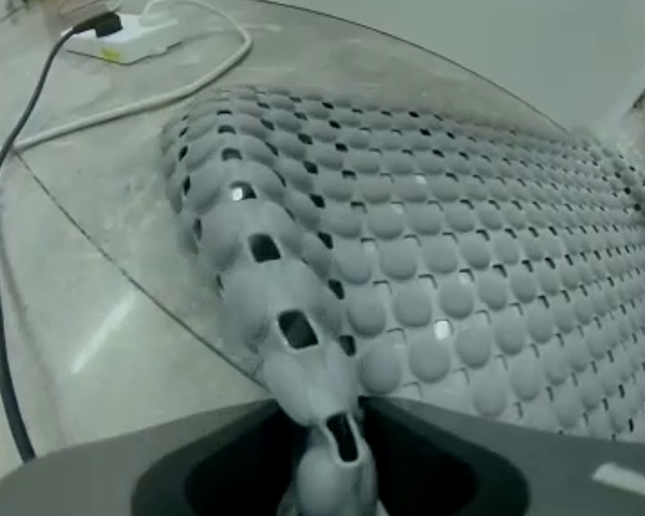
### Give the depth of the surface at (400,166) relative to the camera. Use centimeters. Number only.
15.9

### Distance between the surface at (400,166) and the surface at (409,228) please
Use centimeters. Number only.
4.3

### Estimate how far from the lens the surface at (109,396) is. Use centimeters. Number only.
9.4

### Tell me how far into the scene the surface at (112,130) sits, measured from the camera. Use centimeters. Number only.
18.0

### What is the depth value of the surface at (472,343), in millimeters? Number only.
121

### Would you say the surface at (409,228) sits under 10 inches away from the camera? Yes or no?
yes

